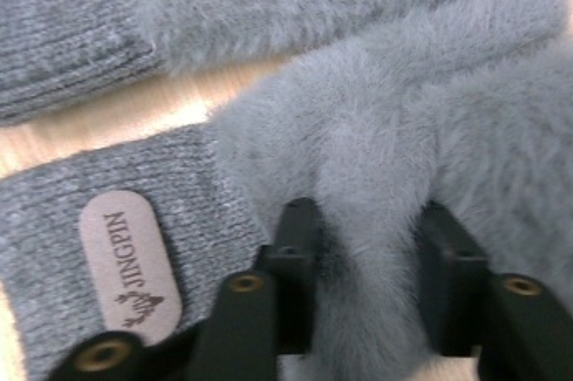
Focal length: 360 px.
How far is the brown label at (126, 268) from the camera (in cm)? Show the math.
Actual size ~ 2.6 cm
Opposite edges: (93, 278), (168, 257)
Size in pixels = sqrt((168 - 93)**2 + (278 - 257)**2) = 78 px
Distance from the camera = focal length * actual size / size in pixels = 360 * 2.6 / 78 = 12.0 cm
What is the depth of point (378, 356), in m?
0.089
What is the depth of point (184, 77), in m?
0.121
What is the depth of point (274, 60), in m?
0.098
